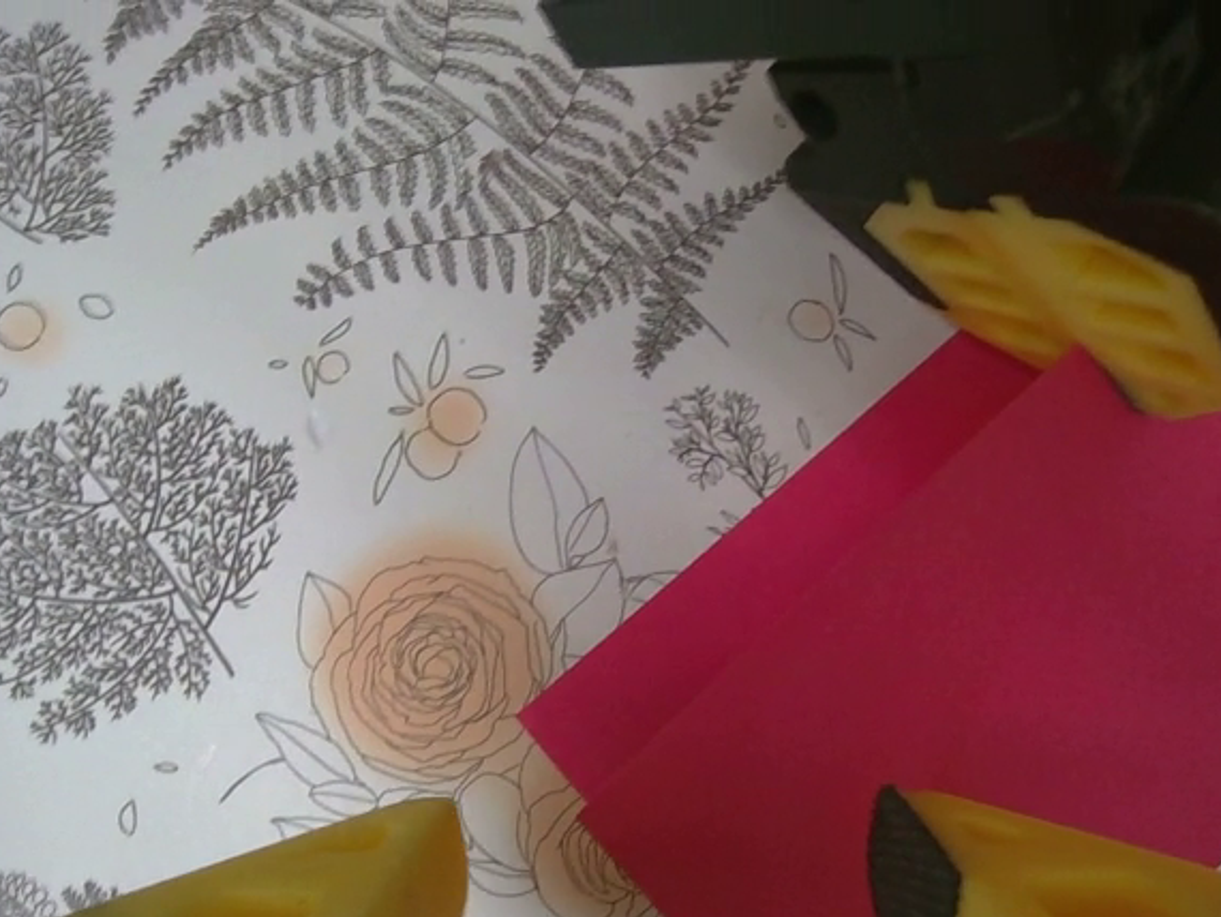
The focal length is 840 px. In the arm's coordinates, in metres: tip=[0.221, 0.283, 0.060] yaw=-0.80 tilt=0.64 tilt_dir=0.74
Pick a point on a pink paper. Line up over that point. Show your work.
Pink paper: at (965, 369)
Spot straight below the gripper: (664, 782)
Error right in the picture ≈ 0.050 m
Error up in the picture ≈ 0.066 m
Picture right, in the arm's axes = (cos(yaw), sin(yaw)) = (cos(-0.80), sin(-0.80)) = (0.697, -0.717)
Picture up, in the arm's axes = (-sin(yaw), cos(yaw)) = (0.717, 0.697)
Move = error right × picture right + error up × picture up = 0.050 × (0.697, -0.717) + 0.066 × (0.717, 0.697) = (0.082, 0.010) m
Goal = tip + move = (0.221, 0.283) + (0.082, 0.010) = (0.303, 0.293) m
Length of the move = √(0.082² + 0.010²) = 0.083 m
Already lined up (within 0.02 m)? 0.083 ≥ 0.02, so no
